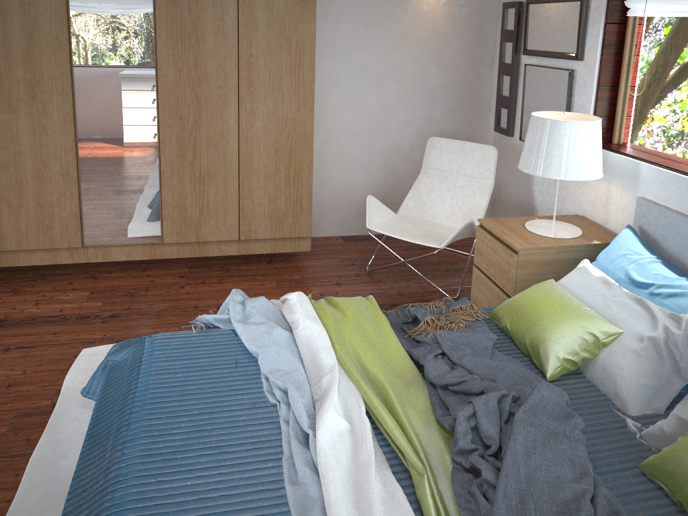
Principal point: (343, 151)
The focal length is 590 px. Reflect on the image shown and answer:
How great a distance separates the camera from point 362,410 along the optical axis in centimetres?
175

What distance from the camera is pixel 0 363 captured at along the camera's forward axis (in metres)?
2.58

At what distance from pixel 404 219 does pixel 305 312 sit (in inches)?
64.1

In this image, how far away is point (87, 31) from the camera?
3112 millimetres

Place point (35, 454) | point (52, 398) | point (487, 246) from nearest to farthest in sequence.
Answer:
point (35, 454)
point (52, 398)
point (487, 246)

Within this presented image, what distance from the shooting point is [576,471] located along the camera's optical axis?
56.8 inches

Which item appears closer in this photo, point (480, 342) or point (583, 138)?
point (480, 342)

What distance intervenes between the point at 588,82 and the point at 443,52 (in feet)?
3.92

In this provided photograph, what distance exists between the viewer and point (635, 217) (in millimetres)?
2810

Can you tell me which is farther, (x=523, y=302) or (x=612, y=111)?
(x=612, y=111)

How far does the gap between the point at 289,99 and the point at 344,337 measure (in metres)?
1.63

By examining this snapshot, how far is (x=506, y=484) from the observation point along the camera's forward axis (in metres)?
1.39

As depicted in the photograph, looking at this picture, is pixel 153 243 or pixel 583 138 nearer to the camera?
pixel 583 138

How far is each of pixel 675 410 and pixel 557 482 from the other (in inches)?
23.4

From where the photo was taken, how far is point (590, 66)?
3185 mm

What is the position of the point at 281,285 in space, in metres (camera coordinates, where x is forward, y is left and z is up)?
(3.44, 0.36, -0.79)

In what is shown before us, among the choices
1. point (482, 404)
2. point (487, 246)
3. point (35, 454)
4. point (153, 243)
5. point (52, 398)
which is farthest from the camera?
point (153, 243)

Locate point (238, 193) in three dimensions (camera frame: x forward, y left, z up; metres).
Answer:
(3.46, 0.62, -0.25)

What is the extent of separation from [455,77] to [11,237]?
300 centimetres

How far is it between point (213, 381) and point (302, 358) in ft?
1.02

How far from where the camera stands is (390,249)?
345 centimetres

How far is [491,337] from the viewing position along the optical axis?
2.12m

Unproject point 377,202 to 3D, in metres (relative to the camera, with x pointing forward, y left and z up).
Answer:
(3.68, -0.21, -0.32)
